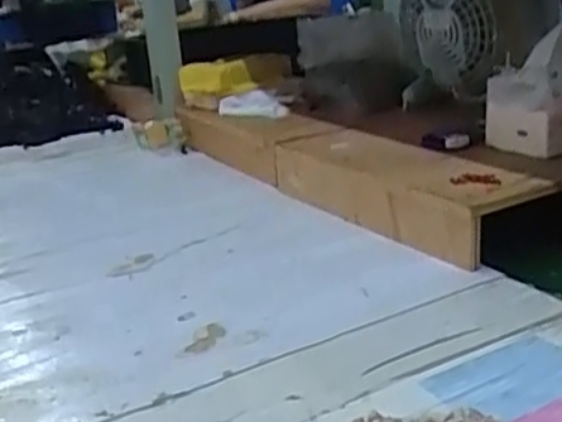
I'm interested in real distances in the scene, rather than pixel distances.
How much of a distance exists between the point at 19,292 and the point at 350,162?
0.40 m

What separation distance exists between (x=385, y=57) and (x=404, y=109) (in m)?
0.09

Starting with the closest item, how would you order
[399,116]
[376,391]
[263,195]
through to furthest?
[376,391]
[263,195]
[399,116]

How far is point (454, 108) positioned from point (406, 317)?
61.3 cm

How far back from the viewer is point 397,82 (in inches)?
47.65

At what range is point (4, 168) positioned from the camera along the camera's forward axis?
1272mm

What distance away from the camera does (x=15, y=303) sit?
0.73 meters

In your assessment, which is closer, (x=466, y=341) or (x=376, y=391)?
(x=376, y=391)

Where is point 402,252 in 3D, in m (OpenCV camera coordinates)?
(0.124, 0.042, 0.786)

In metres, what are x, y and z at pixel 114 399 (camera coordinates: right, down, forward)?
(-0.117, 0.133, 0.546)

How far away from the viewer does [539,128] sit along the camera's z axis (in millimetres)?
838

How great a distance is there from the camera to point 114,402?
543 mm

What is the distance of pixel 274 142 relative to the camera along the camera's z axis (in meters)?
1.06

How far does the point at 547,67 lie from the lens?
2.757 ft

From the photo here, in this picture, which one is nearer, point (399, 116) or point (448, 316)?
point (448, 316)

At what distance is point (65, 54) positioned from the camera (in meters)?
2.01

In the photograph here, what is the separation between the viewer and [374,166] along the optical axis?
89.3 cm

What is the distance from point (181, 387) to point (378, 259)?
0.937ft

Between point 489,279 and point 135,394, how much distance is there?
329 millimetres

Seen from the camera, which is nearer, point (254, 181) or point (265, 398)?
point (265, 398)

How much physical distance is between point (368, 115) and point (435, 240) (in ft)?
1.66

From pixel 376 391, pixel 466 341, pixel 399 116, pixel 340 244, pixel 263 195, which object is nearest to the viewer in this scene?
pixel 376 391

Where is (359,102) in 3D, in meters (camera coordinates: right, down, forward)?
(0.125, -0.173, 1.238)
